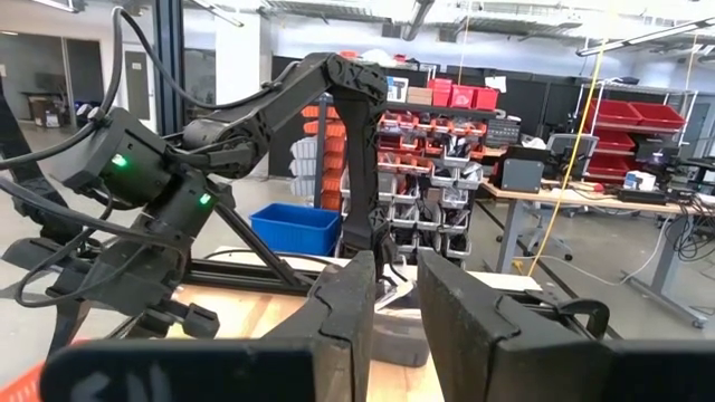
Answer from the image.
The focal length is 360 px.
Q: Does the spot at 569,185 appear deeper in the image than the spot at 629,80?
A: No.
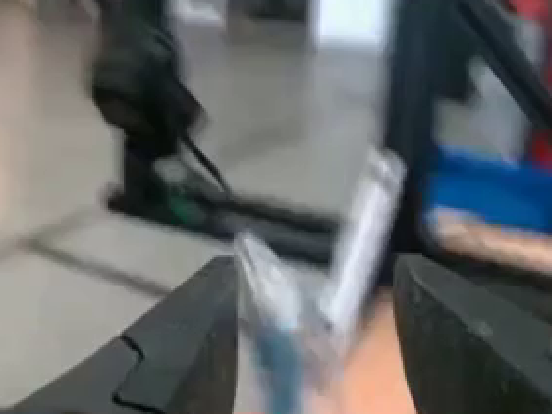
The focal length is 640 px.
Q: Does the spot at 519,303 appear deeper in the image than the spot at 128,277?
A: No.
